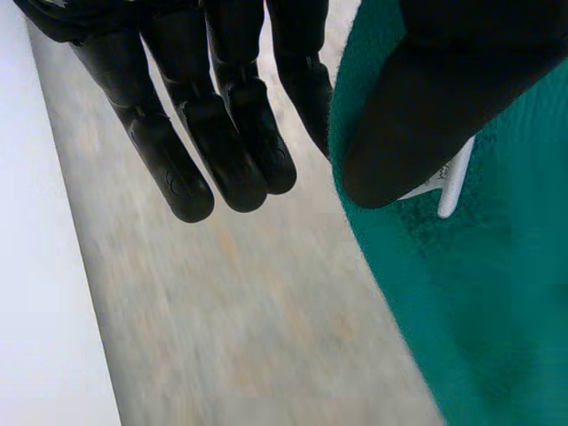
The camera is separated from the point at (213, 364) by 489 mm.
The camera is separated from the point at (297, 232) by 522 mm.
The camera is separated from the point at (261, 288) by 507 mm.
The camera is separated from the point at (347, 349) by 462 mm.
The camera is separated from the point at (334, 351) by 464 mm.
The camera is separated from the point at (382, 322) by 462 mm.
